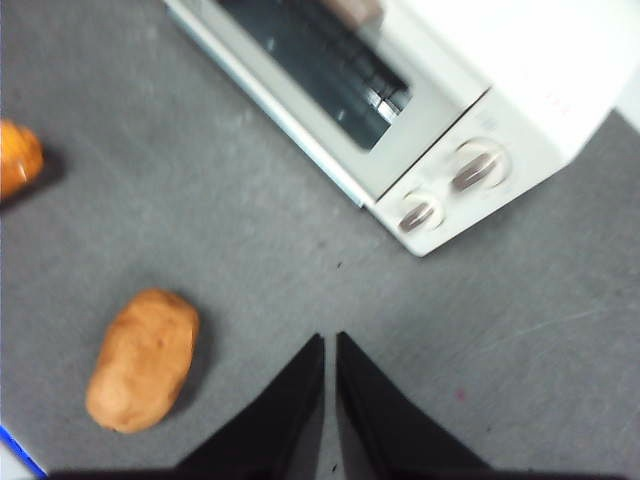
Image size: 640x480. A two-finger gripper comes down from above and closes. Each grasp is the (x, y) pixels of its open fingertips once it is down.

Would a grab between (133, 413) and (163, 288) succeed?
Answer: No

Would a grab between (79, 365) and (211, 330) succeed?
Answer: Yes

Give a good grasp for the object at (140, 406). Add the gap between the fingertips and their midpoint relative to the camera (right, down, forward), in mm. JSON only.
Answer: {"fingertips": [[86, 348], [204, 369]], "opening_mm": 78, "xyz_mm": [-125, 84, 313]}

